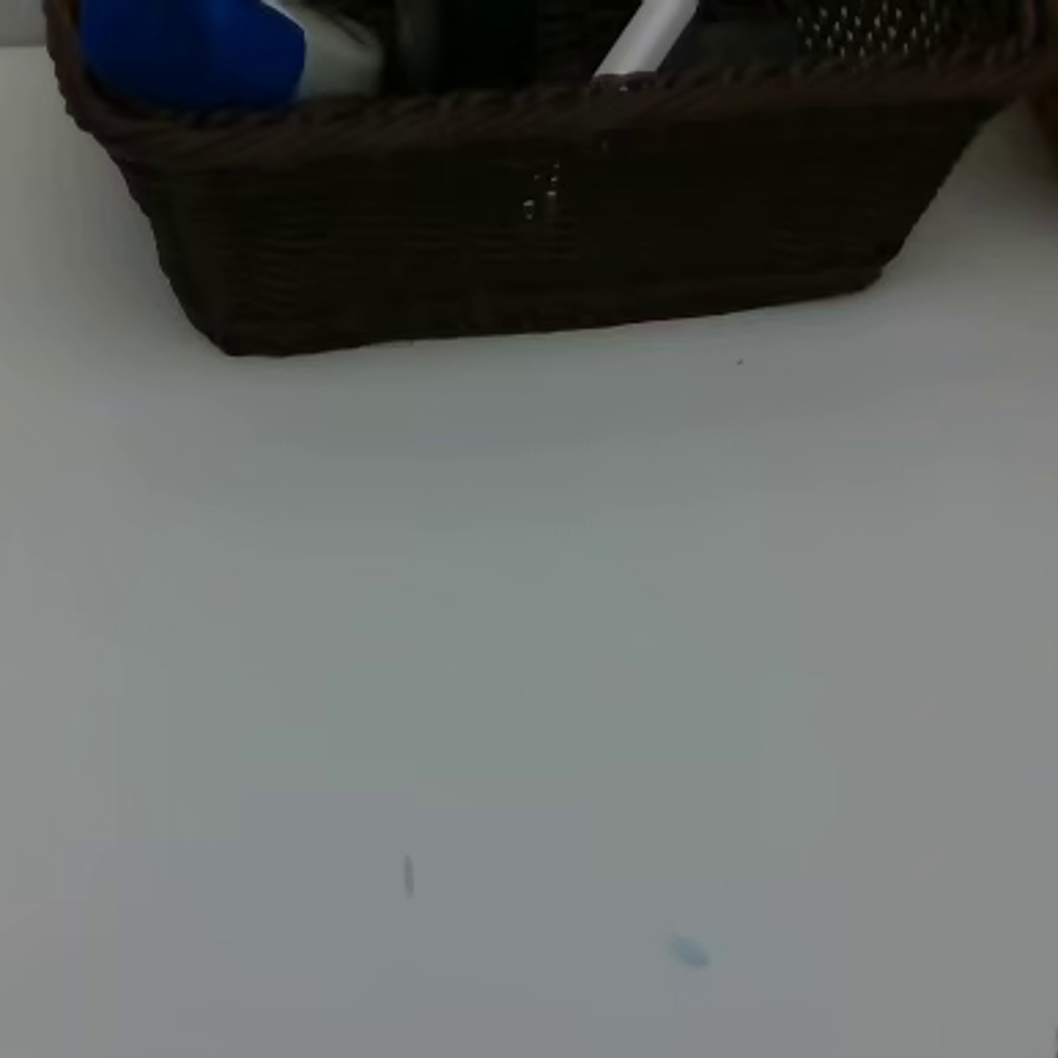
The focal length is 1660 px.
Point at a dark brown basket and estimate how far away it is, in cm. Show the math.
Pixel: (552, 193)
Opposite edges: (124, 178), (946, 178)
Size in pixels = 946 - 124 = 822 px
Actual size ≈ 25.2 cm
Depth = focal length * actual size / size in pixels = 1660 * 25.2 / 822 = 50.9 cm
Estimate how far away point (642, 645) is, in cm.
47.0
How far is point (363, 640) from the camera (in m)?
0.467
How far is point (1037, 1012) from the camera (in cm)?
40.3
